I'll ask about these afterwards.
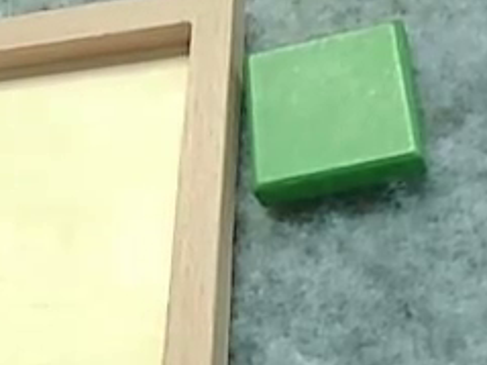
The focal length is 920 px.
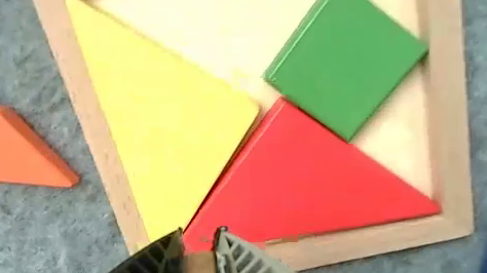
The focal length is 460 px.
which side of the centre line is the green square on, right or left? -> right
